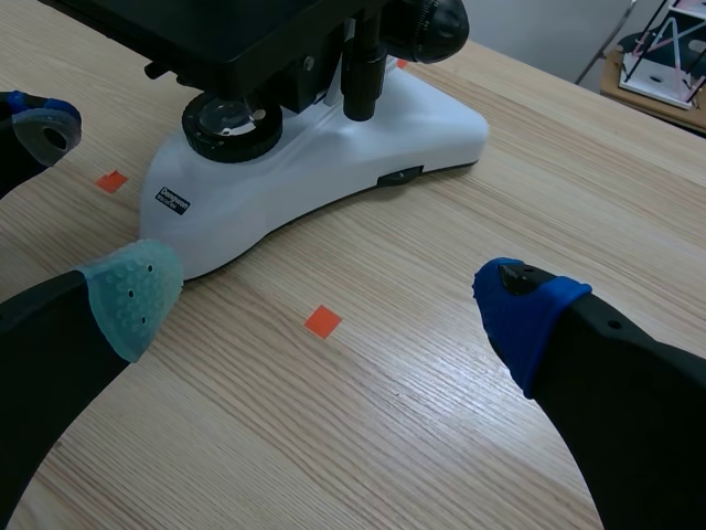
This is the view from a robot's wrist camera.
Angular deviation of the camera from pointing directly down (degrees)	31
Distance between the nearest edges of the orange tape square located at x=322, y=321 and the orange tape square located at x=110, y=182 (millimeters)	196
